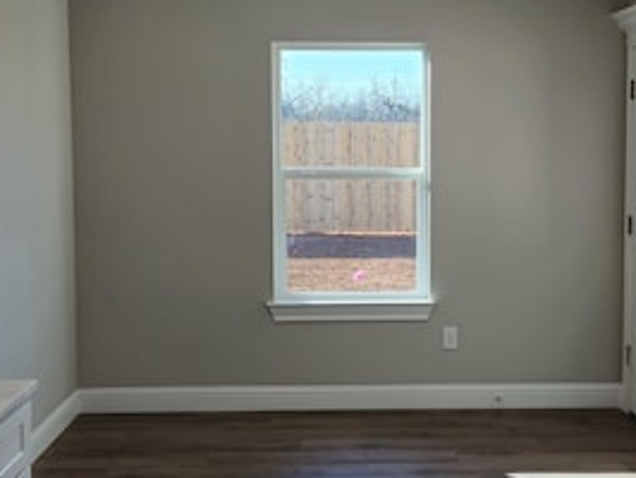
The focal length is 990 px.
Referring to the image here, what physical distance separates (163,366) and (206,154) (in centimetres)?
120

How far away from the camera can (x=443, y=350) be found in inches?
216

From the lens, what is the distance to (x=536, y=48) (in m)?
5.28

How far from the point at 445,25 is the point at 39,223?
2.33 m

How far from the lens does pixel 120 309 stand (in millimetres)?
5541

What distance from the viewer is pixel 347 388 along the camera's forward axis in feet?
18.1

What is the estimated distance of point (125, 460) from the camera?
4786 mm

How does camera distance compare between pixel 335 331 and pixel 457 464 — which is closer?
pixel 457 464

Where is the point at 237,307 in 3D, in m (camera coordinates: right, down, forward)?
(-0.43, 0.37, 5.50)

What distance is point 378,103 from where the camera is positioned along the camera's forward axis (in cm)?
543

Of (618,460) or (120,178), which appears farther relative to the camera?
(120,178)

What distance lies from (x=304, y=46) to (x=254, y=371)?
181 cm

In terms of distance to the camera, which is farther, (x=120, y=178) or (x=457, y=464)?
(x=120, y=178)

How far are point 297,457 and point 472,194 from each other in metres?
1.71

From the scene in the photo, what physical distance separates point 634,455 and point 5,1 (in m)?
3.54

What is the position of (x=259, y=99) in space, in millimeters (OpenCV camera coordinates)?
(-311, -758, 5389)

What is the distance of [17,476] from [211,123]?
305 cm

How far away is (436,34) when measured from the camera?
530cm

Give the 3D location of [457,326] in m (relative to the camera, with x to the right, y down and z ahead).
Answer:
(0.78, 0.48, 5.46)

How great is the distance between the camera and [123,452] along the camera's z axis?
4890 mm

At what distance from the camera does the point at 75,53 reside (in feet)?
17.7
